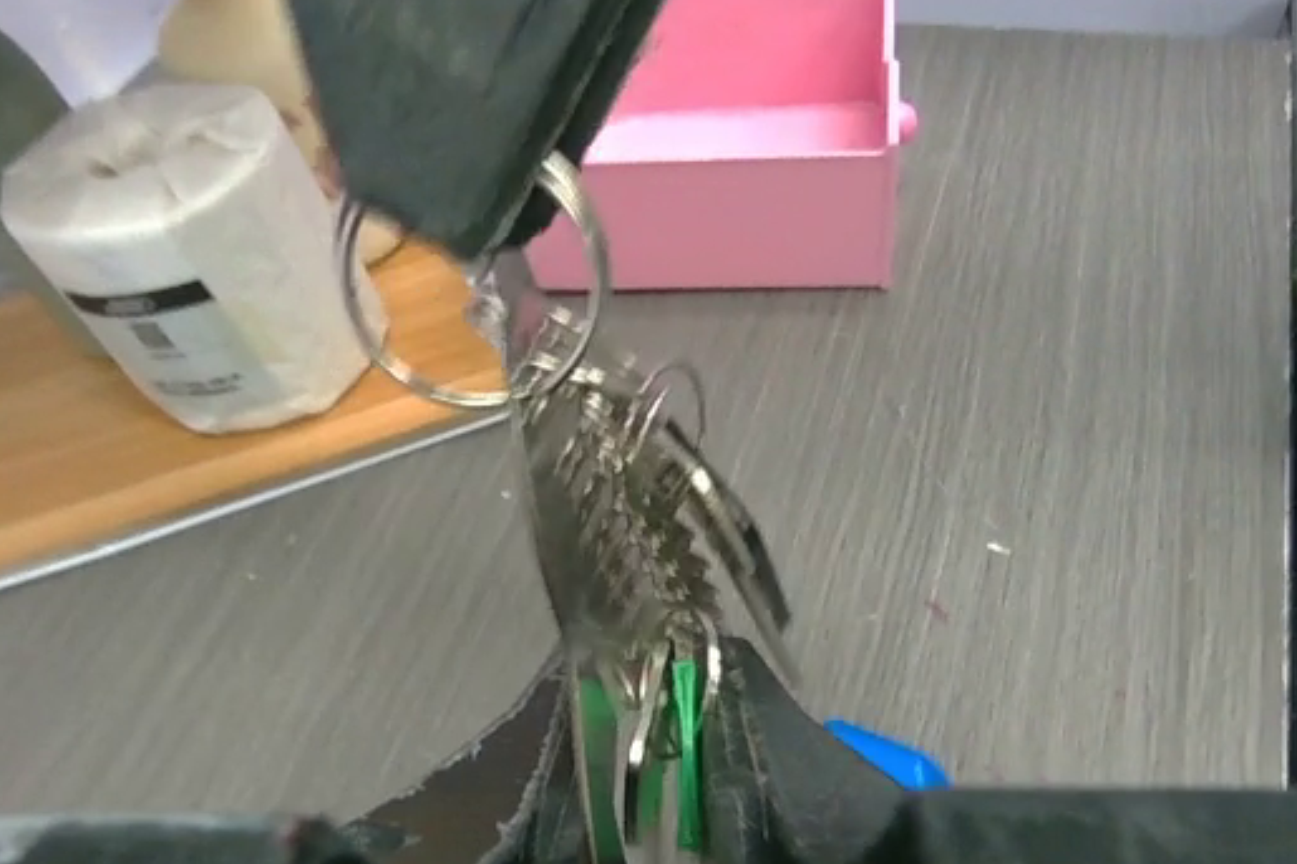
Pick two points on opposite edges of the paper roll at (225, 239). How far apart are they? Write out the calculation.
Physical size ~ 10.5 cm
Edge pixels: (102, 341), (308, 172)
Size in pixels = sqrt((308 - 102)**2 + (341 - 172)**2) = 266 px
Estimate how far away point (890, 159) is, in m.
0.39
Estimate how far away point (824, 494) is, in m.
0.38
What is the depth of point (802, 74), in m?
0.51
